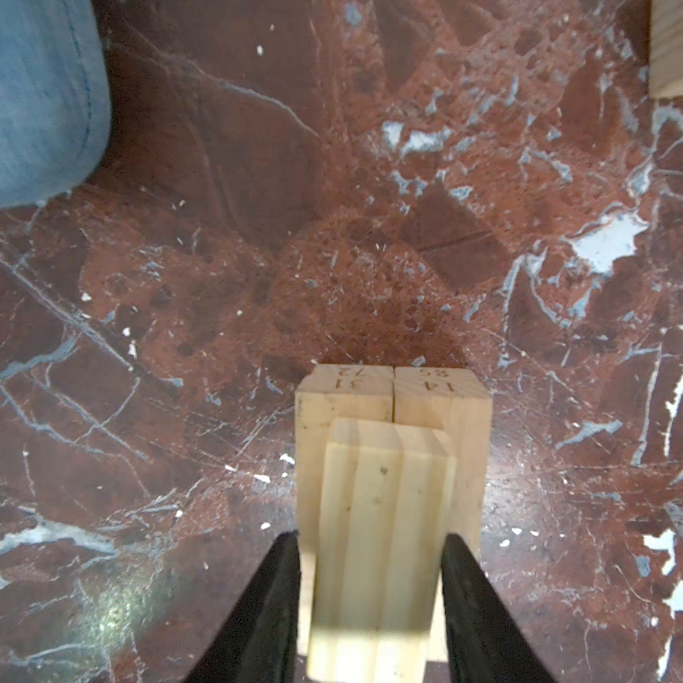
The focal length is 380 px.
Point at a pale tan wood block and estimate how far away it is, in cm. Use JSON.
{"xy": [390, 468], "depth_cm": 8.2}
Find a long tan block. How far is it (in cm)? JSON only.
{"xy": [340, 390], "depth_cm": 9.9}
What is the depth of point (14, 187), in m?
0.091
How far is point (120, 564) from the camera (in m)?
0.141
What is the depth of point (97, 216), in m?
0.117
